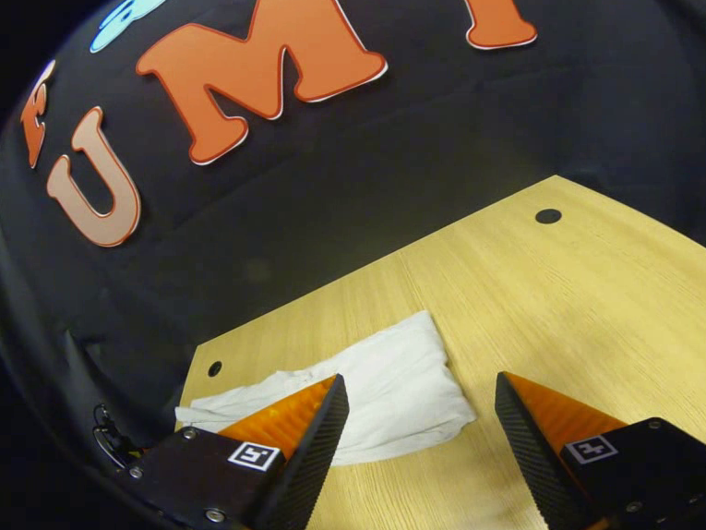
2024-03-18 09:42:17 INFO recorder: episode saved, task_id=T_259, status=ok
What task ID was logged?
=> T_259
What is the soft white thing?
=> It is a piece of folded fabric.
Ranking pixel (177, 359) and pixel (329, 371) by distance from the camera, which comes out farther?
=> pixel (177, 359)
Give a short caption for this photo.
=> A two-fingered gripper reaches over a tabletop towards a folded cloth.
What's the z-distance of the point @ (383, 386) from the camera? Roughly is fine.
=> 14 inches
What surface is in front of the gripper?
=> It is a light wood-grain tabletop with round black holes near its corners.
